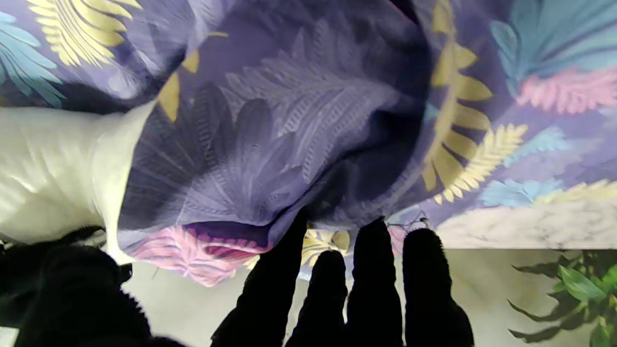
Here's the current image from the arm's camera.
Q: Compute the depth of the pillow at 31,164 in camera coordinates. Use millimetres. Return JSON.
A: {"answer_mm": 194}
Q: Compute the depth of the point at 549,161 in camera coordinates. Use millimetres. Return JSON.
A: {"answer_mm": 254}
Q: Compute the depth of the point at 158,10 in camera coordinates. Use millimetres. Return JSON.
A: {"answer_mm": 158}
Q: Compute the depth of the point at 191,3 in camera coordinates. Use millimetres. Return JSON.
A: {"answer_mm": 150}
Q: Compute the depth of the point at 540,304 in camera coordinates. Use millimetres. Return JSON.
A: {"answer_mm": 596}
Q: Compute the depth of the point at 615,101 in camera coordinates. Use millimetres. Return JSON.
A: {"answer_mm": 191}
